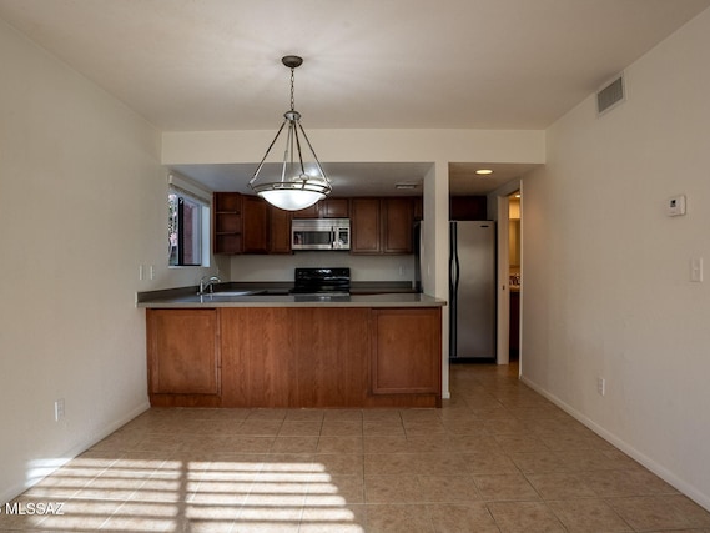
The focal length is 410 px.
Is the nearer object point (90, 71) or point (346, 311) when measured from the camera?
point (90, 71)

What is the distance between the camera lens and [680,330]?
6.97 feet

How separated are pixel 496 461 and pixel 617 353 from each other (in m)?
1.04

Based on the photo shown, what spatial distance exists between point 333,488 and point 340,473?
16cm

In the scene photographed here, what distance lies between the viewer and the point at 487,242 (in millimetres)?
4983

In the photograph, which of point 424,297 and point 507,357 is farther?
point 507,357

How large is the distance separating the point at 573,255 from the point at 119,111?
3.60 meters

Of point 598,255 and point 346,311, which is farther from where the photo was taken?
point 346,311

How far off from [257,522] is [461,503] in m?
0.98

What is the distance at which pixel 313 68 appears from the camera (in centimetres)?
253

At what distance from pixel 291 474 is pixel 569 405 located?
2.25 meters

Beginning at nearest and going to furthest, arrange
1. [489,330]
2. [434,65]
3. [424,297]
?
1. [434,65]
2. [424,297]
3. [489,330]

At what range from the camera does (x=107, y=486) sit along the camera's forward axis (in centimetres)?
221

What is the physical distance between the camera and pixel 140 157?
11.1 feet

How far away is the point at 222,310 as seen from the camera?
3.42 m

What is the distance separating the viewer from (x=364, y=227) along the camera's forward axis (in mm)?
5559

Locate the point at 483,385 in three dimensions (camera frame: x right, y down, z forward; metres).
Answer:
(1.27, 1.18, 4.08)

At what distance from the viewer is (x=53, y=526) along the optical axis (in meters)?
1.86

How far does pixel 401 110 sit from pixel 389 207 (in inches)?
93.7

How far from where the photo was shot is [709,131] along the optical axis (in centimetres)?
196

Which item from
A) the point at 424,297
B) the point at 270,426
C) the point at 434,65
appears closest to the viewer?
the point at 434,65

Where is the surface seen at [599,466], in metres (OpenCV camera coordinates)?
(1.42, 1.16, 2.40)

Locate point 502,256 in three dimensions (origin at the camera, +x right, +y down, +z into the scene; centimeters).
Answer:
(180, -12, 503)
